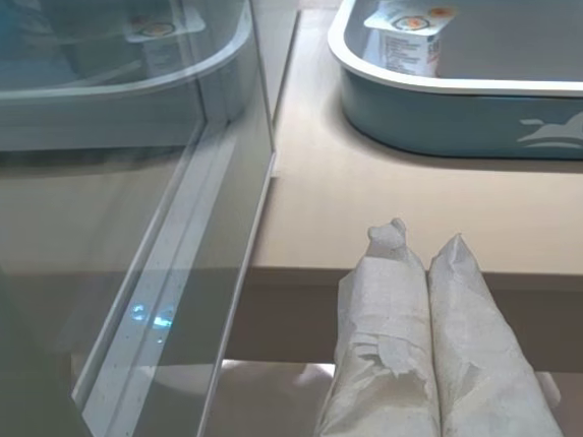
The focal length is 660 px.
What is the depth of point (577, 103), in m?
0.47
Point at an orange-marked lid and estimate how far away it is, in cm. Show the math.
Pixel: (407, 39)
Edge pixels: (368, 29), (439, 43)
Size in pixels = √((439 − 368)² + (43 − 29)²) = 72 px
True size ≈ 5.9 cm
Depth = focal length × true size ÷ size in pixels = 660 × 5.9 ÷ 72 = 54.1 cm
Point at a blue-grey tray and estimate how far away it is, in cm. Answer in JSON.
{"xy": [557, 118], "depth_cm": 47.8}
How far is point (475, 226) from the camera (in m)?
0.45
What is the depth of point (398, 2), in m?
0.72
